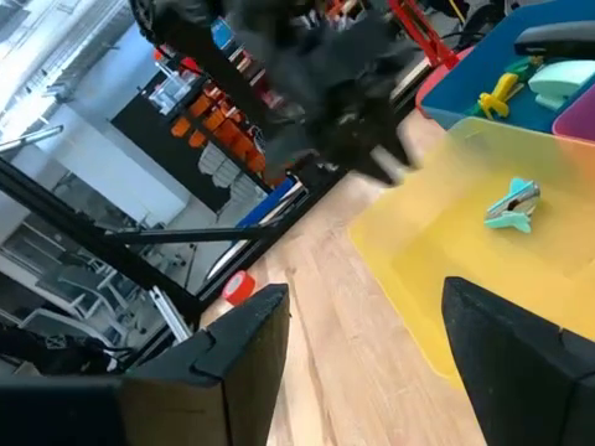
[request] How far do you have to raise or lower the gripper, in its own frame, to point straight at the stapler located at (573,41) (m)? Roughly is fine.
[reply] Go 0.09 metres up.
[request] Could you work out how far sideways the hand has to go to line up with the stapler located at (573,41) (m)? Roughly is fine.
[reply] Probably 0.24 metres right.
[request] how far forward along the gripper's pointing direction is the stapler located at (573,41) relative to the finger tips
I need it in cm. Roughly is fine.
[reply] I'd say 35 centimetres.
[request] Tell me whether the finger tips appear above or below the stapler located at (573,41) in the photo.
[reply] In the photo, the finger tips are below the stapler located at (573,41).
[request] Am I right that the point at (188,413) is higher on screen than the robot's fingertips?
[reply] No.
